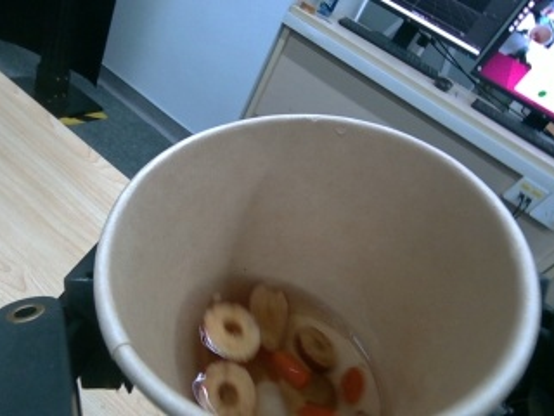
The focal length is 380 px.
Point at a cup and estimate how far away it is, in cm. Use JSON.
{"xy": [302, 215], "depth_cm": 12.6}
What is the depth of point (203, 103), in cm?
160.1
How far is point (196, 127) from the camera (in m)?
1.667
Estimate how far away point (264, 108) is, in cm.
150.5
